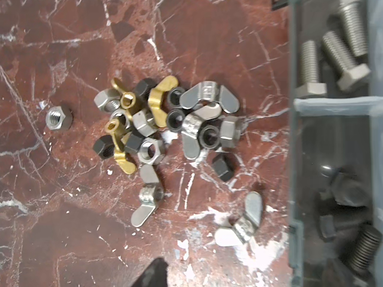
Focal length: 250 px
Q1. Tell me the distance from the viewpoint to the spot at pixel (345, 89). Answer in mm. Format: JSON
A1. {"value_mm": 174}

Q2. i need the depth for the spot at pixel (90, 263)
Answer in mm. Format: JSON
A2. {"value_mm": 292}

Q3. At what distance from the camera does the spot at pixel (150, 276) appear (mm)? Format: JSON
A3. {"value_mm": 89}

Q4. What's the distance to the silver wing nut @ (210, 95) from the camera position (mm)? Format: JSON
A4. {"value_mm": 229}

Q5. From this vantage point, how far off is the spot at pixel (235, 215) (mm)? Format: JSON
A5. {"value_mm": 228}

